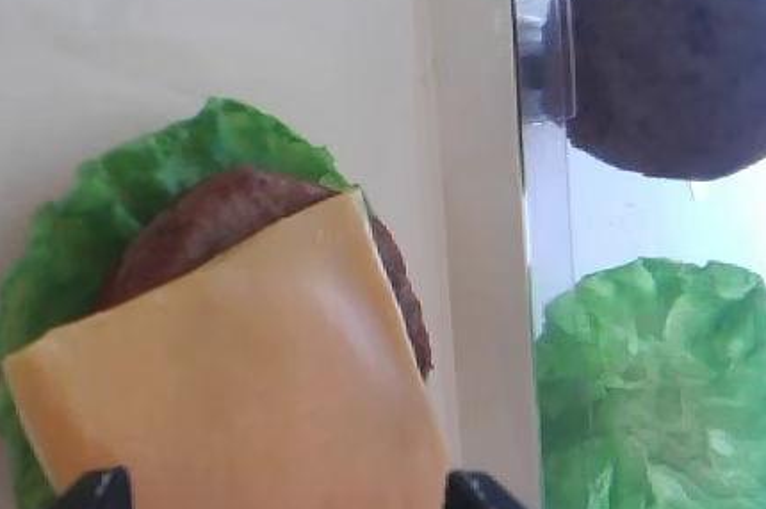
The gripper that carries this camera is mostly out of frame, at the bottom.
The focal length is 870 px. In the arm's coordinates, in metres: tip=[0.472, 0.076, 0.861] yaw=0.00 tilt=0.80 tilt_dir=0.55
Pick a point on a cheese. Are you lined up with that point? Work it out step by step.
Cheese: at (255, 388)
Spot straight below the gripper: (157, 474)
Error right in the picture ≈ 0.021 m
Error up in the picture ≈ 0.013 m
Picture right, in the arm's axes = (cos(yaw), sin(yaw)) = (cos(0.00), sin(0.00)) = (1.000, 0.000)
Picture up, in the arm's axes = (-sin(yaw), cos(yaw)) = (0.000, 1.000)
Move = error right × picture right + error up × picture up = 0.021 × (1.000, 0.000) + 0.013 × (0.000, 1.000) = (0.021, 0.013) m
Target = tip + move = (0.472, 0.076) + (0.021, 0.013) = (0.493, 0.089) m
Length of the move = √(0.021² + 0.013²) = 0.025 m
Lined up (within 0.02 m)? 0.025 ≥ 0.02, so no
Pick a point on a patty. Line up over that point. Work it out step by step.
Patty: at (236, 201)
Spot straight below the gripper: (157, 474)
Error right in the picture ≈ 0.023 m
Error up in the picture ≈ 0.048 m
Picture right, in the arm's axes = (cos(yaw), sin(yaw)) = (cos(0.00), sin(0.00)) = (1.000, 0.000)
Picture up, in the arm's axes = (-sin(yaw), cos(yaw)) = (0.000, 1.000)
Move = error right × picture right + error up × picture up = 0.023 × (1.000, 0.000) + 0.048 × (0.000, 1.000) = (0.023, 0.048) m
Target = tip + move = (0.472, 0.076) + (0.023, 0.048) = (0.495, 0.124) m
Length of the move = √(0.023² + 0.048²) = 0.053 m
Already lined up (within 0.02 m)? 0.053 ≥ 0.02, so no
